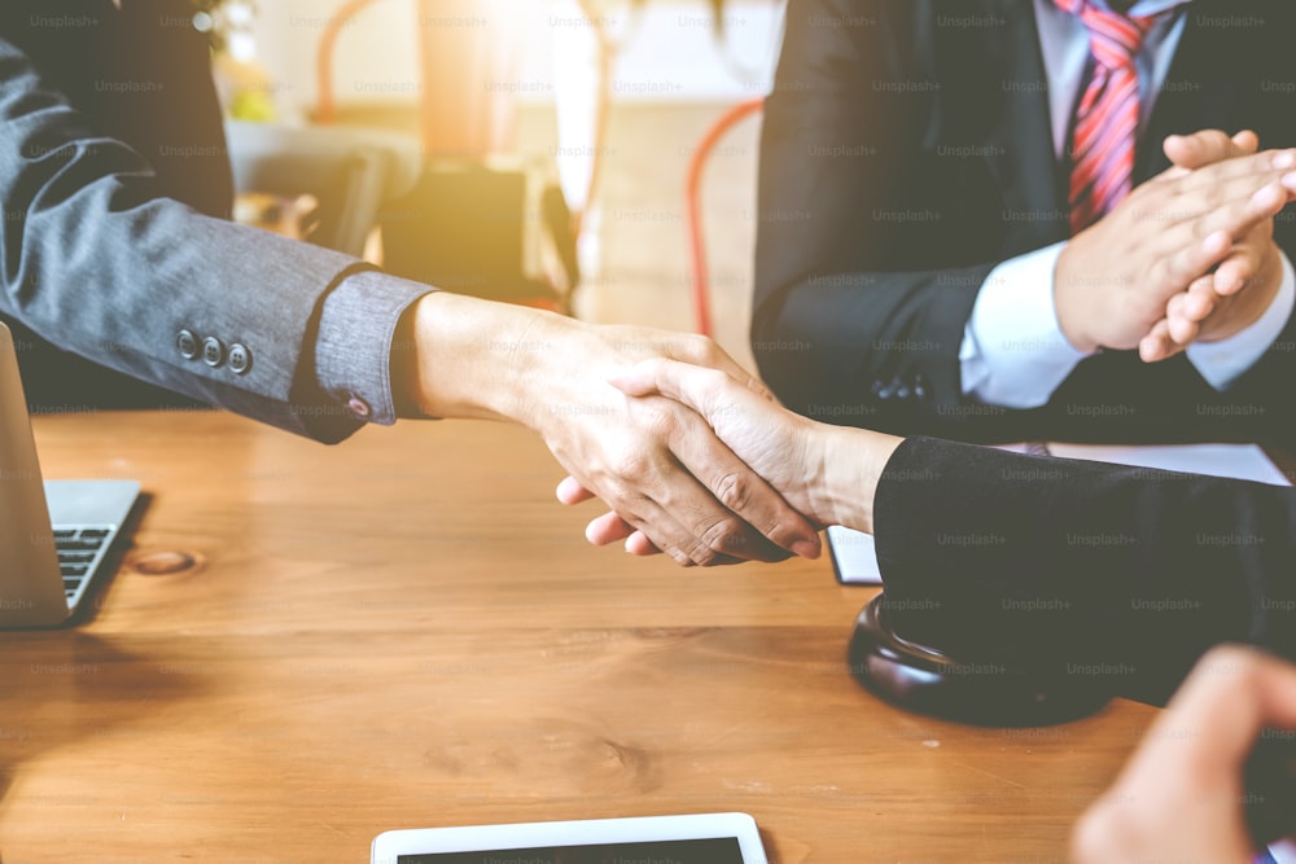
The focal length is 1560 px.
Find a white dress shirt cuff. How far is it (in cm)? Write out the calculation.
Pixel: (1016, 334)
Edges: (1006, 407), (1029, 253)
Span in the image = sqrt((1029 - 1006)**2 + (407 - 253)**2) = 156 px
Actual span ~ 9.5 cm
Depth = focal length * actual span / span in the image = 1560 * 9.5 / 156 = 95.0 cm
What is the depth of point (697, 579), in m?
0.746
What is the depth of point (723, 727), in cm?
65.6
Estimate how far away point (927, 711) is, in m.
0.660
